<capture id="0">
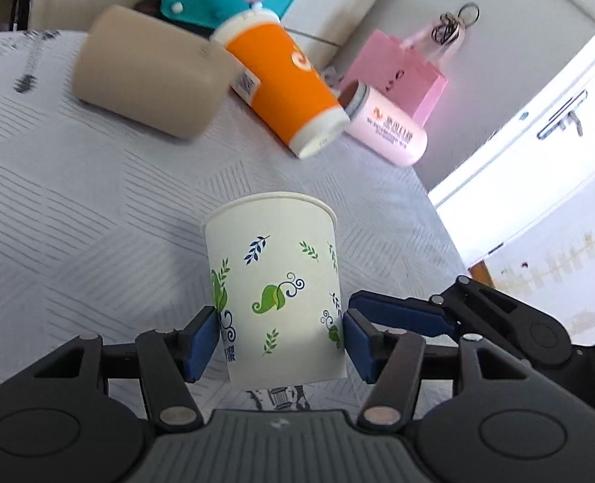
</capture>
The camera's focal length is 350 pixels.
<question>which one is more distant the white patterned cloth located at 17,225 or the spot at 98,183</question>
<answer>the spot at 98,183</answer>
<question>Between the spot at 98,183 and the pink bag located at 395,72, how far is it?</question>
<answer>95.6 centimetres</answer>
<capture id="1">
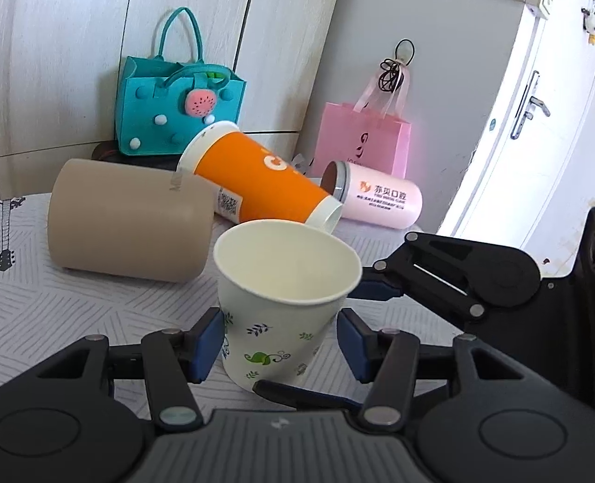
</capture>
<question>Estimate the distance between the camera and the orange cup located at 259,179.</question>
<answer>28.3 centimetres</answer>
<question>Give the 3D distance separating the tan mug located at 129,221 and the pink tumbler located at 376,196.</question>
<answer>26.2 centimetres</answer>
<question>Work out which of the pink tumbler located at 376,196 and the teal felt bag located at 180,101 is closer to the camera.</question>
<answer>the pink tumbler</answer>
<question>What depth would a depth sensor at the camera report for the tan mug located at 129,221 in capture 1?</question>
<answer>19.0 centimetres</answer>
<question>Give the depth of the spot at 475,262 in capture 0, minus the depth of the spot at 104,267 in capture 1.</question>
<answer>155.7 centimetres</answer>
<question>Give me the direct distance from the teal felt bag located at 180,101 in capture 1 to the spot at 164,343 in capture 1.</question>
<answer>73.2 centimetres</answer>
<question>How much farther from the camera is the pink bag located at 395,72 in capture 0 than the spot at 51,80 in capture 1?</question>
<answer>29.5 centimetres</answer>
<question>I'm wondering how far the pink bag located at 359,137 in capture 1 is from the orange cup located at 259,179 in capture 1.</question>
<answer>81.1 centimetres</answer>
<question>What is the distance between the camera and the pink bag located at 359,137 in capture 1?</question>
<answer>101.6 centimetres</answer>
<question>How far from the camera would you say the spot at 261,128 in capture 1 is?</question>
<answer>116.7 centimetres</answer>
